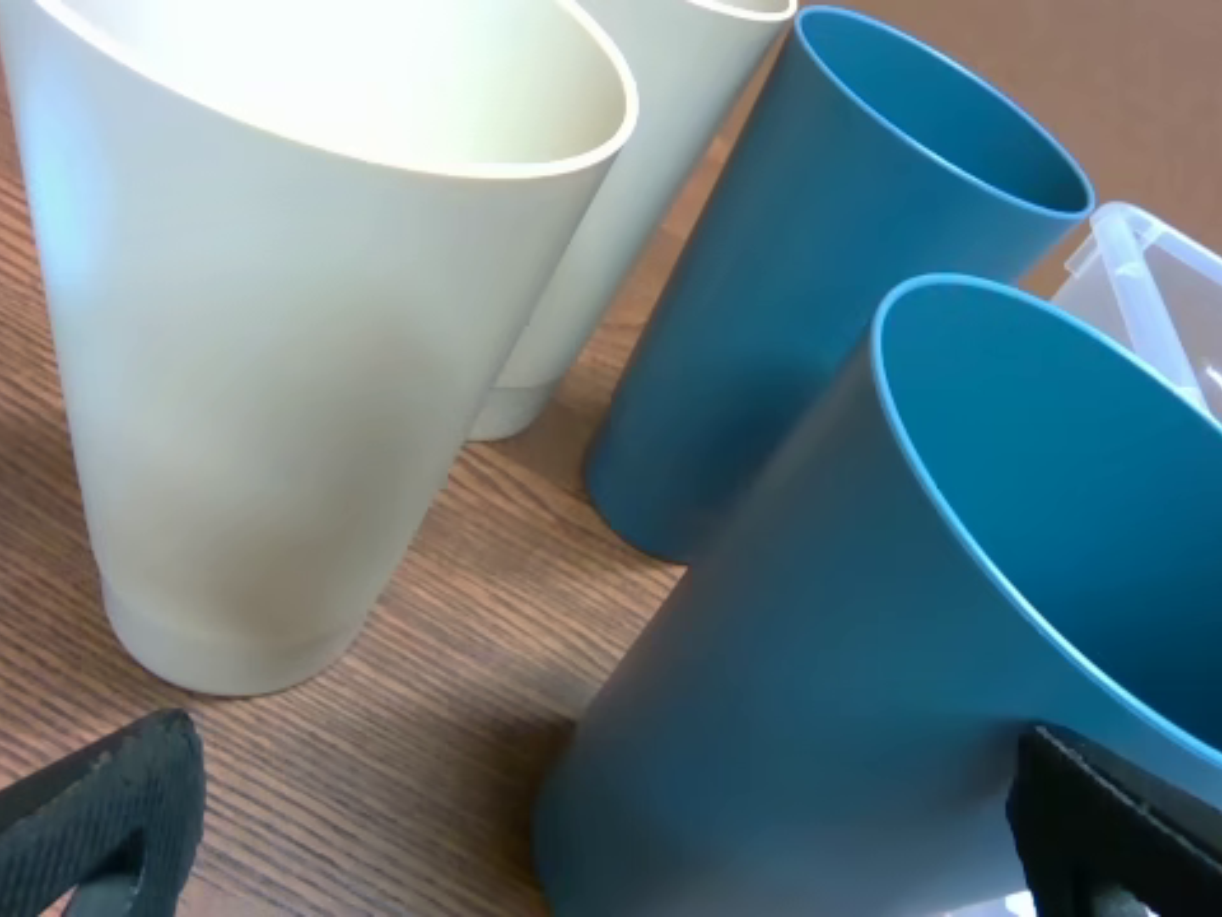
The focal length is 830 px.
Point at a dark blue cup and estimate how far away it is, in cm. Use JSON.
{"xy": [897, 179], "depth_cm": 18.9}
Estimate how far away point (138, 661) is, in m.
0.202
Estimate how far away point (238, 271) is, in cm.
10.5
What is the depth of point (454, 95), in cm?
16.3
